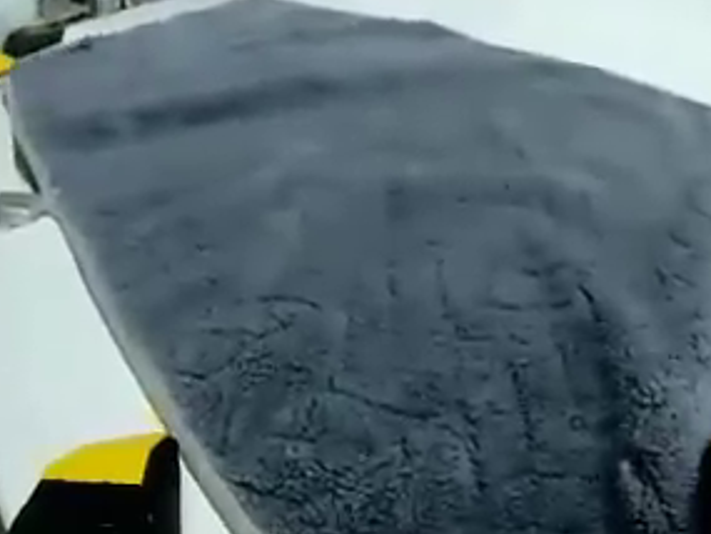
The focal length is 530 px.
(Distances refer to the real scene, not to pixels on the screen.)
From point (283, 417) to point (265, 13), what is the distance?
1.580 ft

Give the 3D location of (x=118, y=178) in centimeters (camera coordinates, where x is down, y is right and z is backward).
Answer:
(-4.0, -11.8, -24.0)

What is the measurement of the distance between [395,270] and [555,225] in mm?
62

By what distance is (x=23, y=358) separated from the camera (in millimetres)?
155

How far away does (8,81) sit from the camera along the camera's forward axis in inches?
16.79

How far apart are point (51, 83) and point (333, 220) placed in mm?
346

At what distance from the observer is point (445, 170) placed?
0.721ft

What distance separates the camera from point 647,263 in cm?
15.9

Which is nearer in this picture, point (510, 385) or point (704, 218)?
point (510, 385)

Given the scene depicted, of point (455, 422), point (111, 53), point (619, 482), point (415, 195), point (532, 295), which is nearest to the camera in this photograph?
point (619, 482)

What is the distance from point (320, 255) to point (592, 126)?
16.2 cm

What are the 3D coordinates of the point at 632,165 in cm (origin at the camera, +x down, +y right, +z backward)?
(-4.4, 12.4, -21.1)

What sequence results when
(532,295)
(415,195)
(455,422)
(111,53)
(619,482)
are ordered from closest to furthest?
(619,482) < (455,422) < (532,295) < (415,195) < (111,53)

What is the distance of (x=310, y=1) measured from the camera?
1.922 ft

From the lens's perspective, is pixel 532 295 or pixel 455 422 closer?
pixel 455 422

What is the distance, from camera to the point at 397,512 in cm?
10.9

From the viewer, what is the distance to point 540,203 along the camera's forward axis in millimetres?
194

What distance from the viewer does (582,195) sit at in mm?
196

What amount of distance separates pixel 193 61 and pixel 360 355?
329 mm

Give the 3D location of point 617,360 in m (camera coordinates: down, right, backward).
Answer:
(0.027, 0.071, -0.131)

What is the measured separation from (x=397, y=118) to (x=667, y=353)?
18.1 centimetres

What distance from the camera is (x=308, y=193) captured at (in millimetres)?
215
